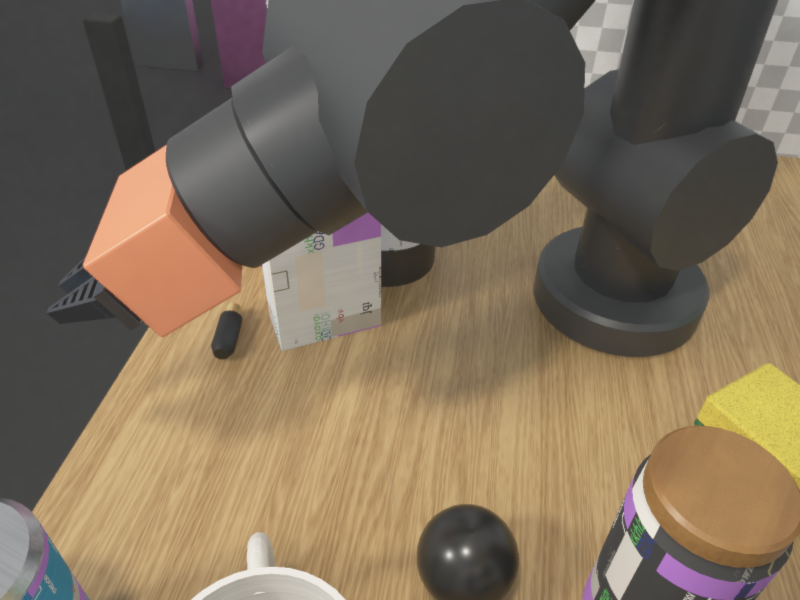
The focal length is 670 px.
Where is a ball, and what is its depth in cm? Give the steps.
Pixel: (467, 555)
Endpoints: (417, 552), (518, 552)
Apparent size = 518 − 417 = 101 px
Real size ≈ 5.4 cm
Distance from the camera = focal length × real size / apparent size = 670 × 5.4 / 101 = 35.8 cm
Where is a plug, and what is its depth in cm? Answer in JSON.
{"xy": [227, 332], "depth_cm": 51.2}
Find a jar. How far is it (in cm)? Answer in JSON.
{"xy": [699, 522], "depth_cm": 26.8}
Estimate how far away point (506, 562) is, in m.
0.349
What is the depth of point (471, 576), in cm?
34.1
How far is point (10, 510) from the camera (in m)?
0.283
